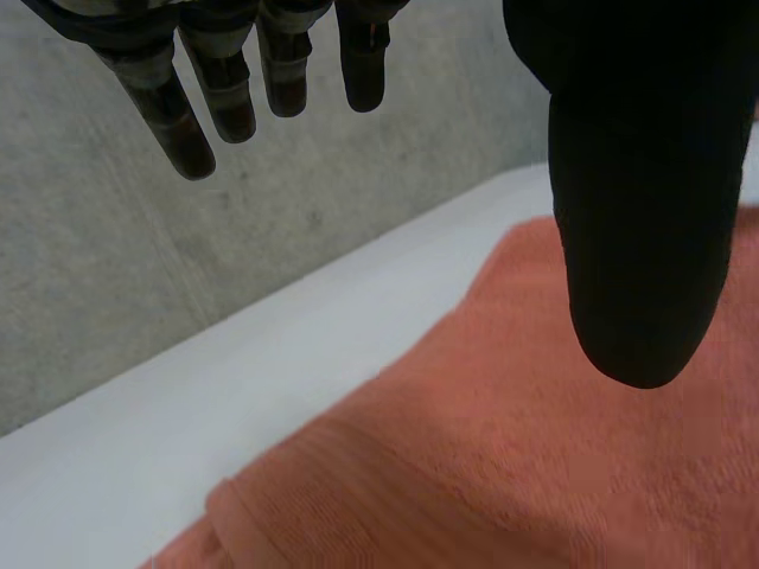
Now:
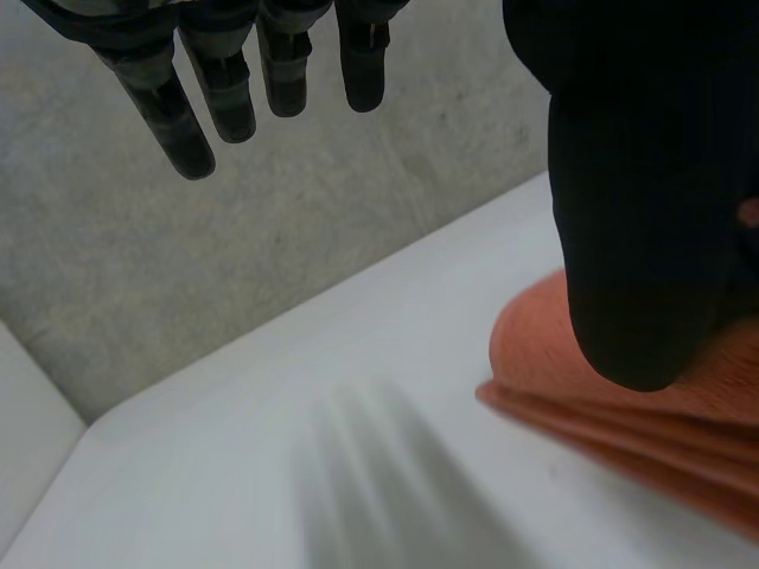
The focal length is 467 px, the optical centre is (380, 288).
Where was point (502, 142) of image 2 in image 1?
[294, 226]
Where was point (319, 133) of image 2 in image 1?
[58, 207]
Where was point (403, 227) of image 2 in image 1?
[177, 319]
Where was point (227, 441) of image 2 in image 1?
out of view
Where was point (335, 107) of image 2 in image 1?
[81, 177]
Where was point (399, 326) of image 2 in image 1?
[125, 463]
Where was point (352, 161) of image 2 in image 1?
[106, 242]
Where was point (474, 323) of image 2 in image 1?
[212, 458]
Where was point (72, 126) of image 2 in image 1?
out of view
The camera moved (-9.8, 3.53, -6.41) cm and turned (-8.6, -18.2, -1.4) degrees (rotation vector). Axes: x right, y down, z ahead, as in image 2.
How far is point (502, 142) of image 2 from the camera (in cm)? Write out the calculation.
Match in image 1: (294, 226)
Lens distortion: small
Without the rotation = (294, 226) rotated by (8.6, 18.2, 1.4) degrees = (446, 152)
Shift in x = 446 − 502 = -56 px
Pixels from centre = 446 − 380 = 66 px
Depth = (focal length × move right − pixels from centre × move ahead) / shift = (467 × (-9.8) − 66 × (-6.41)) / (-56) = (-4576.6 − (-423.06)) / (-56) = -4153.54 / (-56) = 74.2 cm
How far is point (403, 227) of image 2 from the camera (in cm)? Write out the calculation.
Match in image 1: (177, 319)
Lens distortion: small
Without the rotation = (177, 319) rotated by (8.6, 18.2, 1.4) degrees = (337, 246)
Shift in x = 337 − 403 = -66 px
Pixels from centre = 337 − 380 = -43 px
Depth = (focal length × move right − pixels from centre × move ahead) / shift = (467 × (-9.8) − (-43) × (-6.41)) / (-66) = (-4576.6 − 275.63) / (-66) = -4852.23 / (-66) = 73.5 cm
